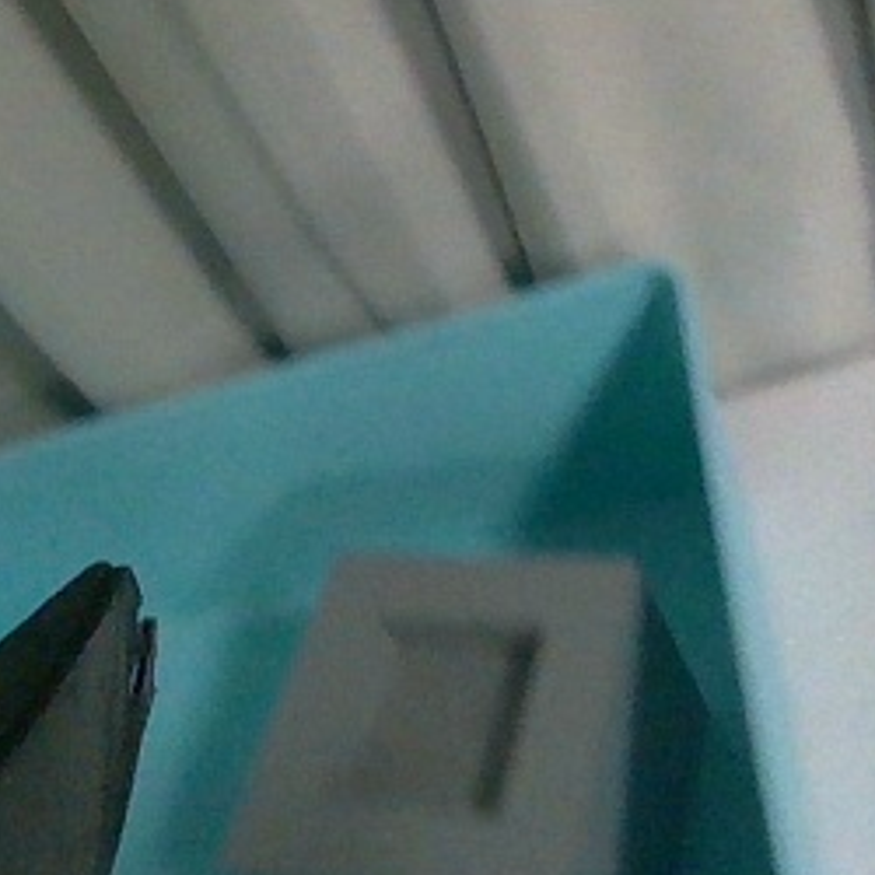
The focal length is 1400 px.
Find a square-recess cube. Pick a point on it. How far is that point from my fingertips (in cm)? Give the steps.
Where the fingertips would meet: at (643, 575), depth: about 10.0 cm
Square-recess cube: at (467, 803), depth: about 31.9 cm
Forward = object depth - fingertip depth = 31.9 - 10.0 = 21.9 cm
Right of the fingertips: about -2.3 cm
Down from the fingertips: about 10.2 cm
Straight-line distance = sqrt(forward^2 + right^2 + down^2) = sqrt(21.9^2 + (-2.3)^2 + 10.2^2) = 24.3 cm
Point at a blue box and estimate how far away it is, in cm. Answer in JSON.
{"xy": [544, 421], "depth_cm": 42.4}
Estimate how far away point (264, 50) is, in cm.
34.9
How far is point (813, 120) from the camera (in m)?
0.397
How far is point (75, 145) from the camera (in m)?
0.379
